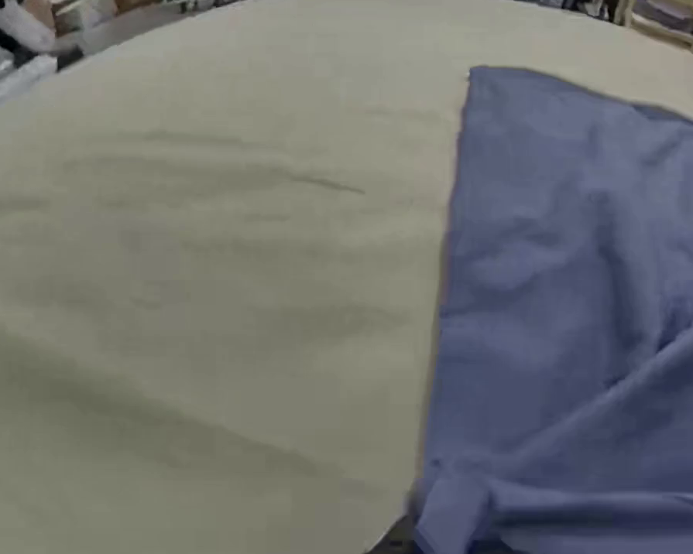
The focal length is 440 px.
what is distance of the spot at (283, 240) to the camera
217 mm
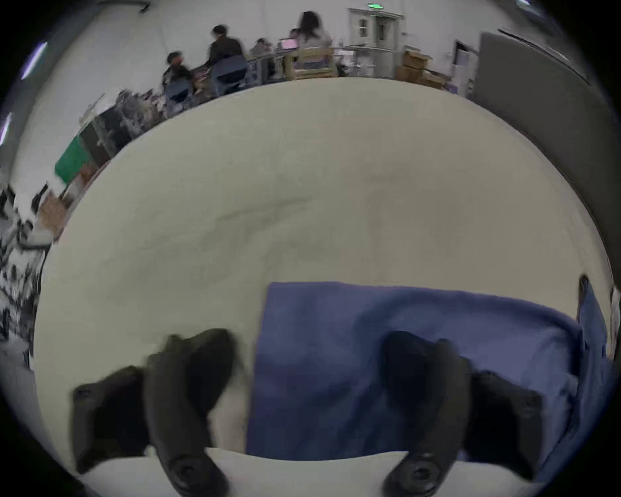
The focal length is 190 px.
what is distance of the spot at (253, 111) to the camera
380 mm
